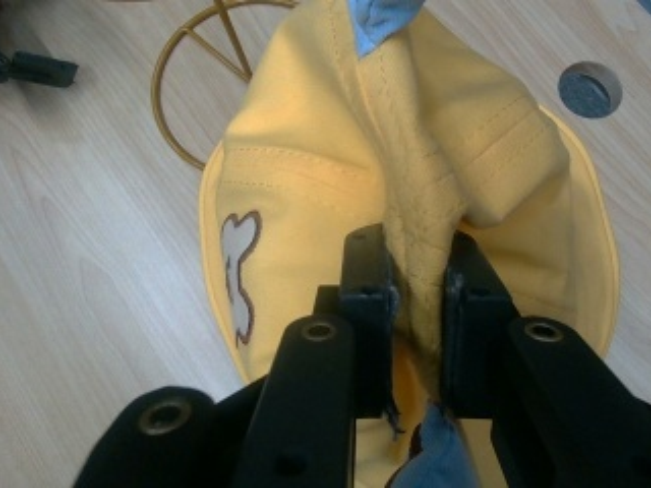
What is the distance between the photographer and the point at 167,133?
0.35 metres

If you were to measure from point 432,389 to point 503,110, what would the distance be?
0.08 meters

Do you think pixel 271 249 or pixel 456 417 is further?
pixel 271 249

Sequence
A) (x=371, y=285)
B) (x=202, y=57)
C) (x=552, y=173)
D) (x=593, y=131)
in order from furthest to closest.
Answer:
(x=202, y=57) > (x=593, y=131) > (x=552, y=173) > (x=371, y=285)

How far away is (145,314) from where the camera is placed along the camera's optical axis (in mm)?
326

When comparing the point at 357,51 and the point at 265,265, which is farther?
the point at 265,265

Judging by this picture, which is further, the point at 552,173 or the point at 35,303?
the point at 35,303

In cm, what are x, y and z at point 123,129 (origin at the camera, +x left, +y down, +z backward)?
(15.7, -9.0, -35.9)

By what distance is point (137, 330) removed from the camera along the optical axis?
0.32 m

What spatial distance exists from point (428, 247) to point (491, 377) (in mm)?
28

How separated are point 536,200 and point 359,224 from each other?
0.06m

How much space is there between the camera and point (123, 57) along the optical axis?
0.37m

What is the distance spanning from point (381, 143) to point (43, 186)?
1.129 feet

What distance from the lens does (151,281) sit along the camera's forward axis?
330 mm

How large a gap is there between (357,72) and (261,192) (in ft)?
0.17

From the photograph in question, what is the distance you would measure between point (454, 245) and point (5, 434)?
0.35 meters

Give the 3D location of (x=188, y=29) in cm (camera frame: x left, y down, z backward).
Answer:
(11.2, -17.6, -37.1)

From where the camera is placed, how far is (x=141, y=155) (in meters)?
0.35

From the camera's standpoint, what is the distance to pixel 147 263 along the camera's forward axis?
334 millimetres

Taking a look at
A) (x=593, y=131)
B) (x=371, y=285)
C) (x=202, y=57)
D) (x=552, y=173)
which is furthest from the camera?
(x=202, y=57)

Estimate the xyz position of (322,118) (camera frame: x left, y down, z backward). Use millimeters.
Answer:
(1, -34, -121)

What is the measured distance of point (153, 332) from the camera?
12.71 inches

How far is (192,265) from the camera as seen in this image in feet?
1.08
